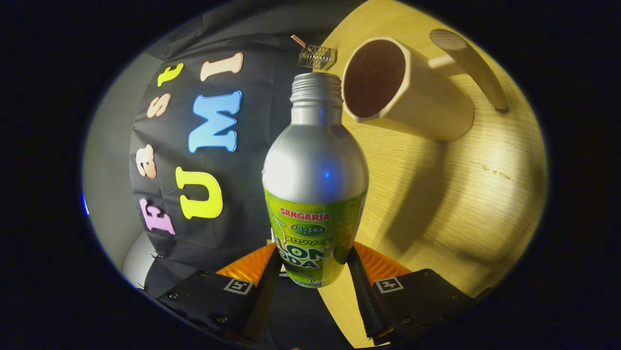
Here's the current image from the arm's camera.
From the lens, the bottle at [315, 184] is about 70 mm away.
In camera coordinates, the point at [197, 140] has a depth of 582 mm.
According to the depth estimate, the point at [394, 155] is 183 mm from the camera.
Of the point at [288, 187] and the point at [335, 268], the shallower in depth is the point at [288, 187].
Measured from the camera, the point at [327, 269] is 105 mm away.
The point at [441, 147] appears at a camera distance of 116 mm.
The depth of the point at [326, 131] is 75 mm.
